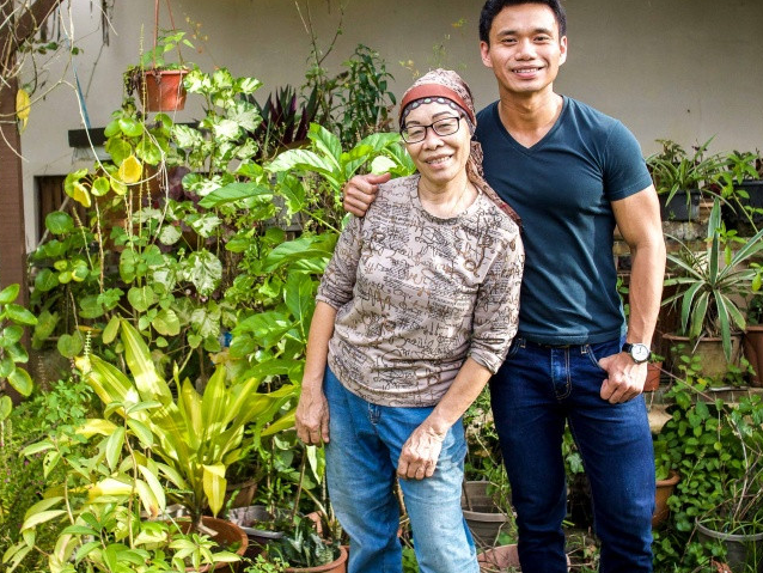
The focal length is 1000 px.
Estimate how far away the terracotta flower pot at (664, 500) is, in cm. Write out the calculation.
Edge pixels: (671, 473), (654, 528)
Physical span ≈ 24.4 cm
Span in pixels = √((671 − 654)² + (528 − 473)²) = 58 px
Distance from the camera = focal length × physical span ÷ span in pixels = 1000 × 24.4 ÷ 58 = 420.7 cm
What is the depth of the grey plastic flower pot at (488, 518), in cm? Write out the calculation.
Edge pixels: (466, 481), (494, 545)
Physical span ≈ 27.8 cm
Span in pixels = √((494 − 466)² + (545 − 481)²) = 70 px
Distance from the camera = focal length × physical span ÷ span in pixels = 1000 × 27.8 ÷ 70 = 397.1 cm
